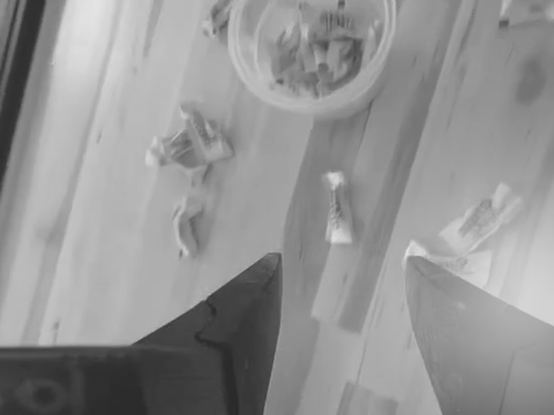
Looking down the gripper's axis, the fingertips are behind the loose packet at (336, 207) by 7.3 inches.
